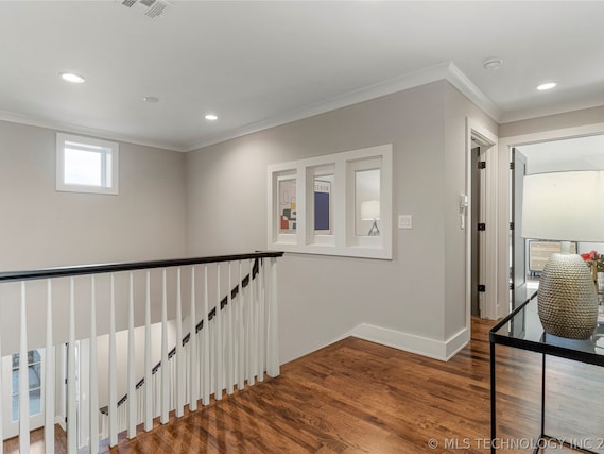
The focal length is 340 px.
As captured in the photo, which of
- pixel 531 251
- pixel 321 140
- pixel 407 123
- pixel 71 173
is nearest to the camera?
pixel 407 123

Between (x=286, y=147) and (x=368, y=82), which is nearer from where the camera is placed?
(x=368, y=82)

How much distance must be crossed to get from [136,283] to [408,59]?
14.5 ft

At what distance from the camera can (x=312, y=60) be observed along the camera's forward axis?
8.85 feet

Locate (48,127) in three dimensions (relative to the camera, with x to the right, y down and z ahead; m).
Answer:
(-3.16, -1.24, 4.14)

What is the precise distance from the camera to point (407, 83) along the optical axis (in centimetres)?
303

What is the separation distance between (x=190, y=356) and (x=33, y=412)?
3.44 metres

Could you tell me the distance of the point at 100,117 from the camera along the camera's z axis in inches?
158

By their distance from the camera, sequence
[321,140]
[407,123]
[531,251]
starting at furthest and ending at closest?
1. [531,251]
2. [321,140]
3. [407,123]

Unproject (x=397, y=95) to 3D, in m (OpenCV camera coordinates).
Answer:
(0.87, -1.20, 3.13)

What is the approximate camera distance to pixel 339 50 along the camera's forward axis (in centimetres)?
256

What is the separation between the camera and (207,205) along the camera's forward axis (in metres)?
5.20

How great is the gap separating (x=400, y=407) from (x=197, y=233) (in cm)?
410

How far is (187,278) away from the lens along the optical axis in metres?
5.52

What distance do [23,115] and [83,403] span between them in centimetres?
365

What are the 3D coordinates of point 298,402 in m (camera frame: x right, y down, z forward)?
(-0.02, 1.17, 2.26)

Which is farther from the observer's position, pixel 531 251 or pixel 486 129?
pixel 531 251

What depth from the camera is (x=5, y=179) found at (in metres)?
3.84

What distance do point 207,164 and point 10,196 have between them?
2434 mm

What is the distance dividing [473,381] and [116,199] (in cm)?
480

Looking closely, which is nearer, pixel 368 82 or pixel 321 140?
pixel 368 82

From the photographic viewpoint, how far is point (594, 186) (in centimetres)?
134

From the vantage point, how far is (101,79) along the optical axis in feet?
9.76
